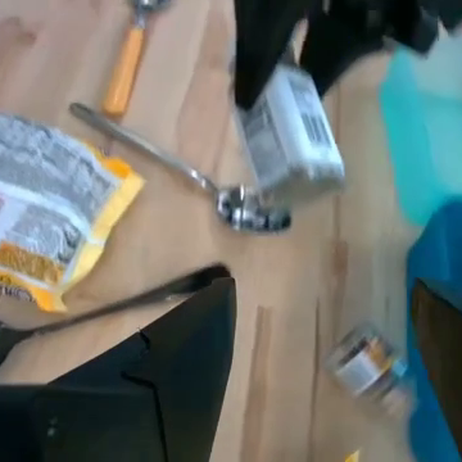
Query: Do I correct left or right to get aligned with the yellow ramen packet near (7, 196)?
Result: left
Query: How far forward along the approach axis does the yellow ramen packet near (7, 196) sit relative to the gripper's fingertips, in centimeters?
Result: 14.5 cm
